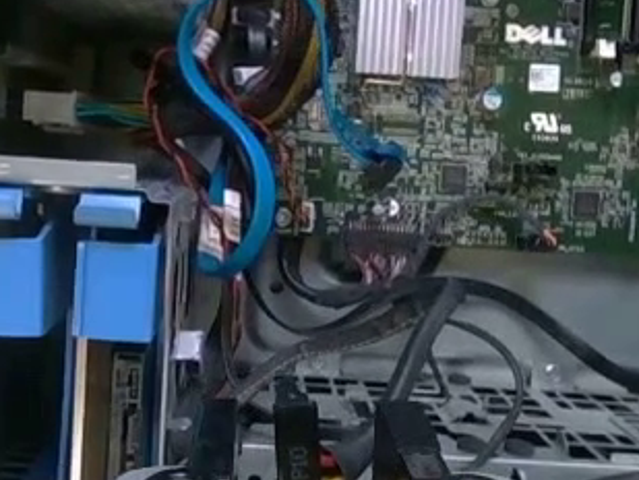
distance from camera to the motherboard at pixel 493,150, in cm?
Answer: 35.5
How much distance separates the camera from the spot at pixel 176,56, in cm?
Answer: 25.4
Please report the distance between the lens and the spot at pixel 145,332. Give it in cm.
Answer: 21.6
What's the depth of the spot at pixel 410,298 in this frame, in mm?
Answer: 352
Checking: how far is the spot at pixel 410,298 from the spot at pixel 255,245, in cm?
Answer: 11.6
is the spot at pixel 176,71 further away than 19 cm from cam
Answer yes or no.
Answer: yes
